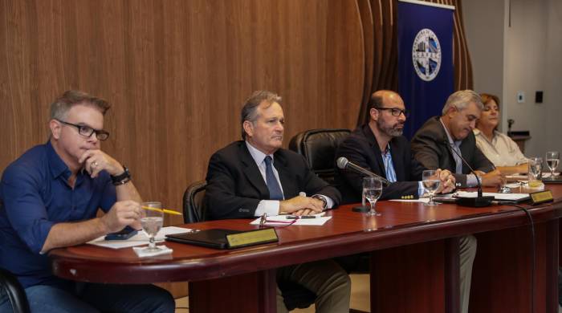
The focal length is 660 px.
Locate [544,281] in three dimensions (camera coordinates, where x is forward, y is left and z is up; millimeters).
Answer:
(3152, -1262, -598)

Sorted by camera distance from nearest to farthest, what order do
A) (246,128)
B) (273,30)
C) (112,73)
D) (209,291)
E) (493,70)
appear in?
(209,291) → (246,128) → (112,73) → (273,30) → (493,70)

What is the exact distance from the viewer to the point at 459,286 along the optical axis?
270cm

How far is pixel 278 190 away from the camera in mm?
3014

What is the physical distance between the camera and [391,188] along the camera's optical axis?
3246mm

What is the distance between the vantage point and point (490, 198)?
9.30 feet

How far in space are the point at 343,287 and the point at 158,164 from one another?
6.03ft

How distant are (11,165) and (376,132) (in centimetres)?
201

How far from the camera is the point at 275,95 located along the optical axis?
3.11 meters

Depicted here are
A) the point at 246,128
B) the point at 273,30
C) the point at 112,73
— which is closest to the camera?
the point at 246,128

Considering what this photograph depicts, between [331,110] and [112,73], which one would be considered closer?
[112,73]

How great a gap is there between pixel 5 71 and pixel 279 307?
200 cm

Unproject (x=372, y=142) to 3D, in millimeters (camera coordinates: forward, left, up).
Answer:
(3541, -494, 76)

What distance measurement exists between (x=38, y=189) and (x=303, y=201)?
101 cm

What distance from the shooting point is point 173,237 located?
2.09 meters

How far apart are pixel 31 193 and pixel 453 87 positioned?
176 inches

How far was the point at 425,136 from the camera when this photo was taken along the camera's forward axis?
3.95m

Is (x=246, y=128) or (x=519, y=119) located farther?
(x=519, y=119)

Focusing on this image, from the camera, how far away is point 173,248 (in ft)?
6.47

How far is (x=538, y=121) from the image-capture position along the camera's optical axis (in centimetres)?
789

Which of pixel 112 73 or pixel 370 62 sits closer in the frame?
pixel 112 73

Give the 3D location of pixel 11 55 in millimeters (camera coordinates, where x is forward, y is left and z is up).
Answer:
(3449, 1411, 528)

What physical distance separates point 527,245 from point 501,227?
586 mm
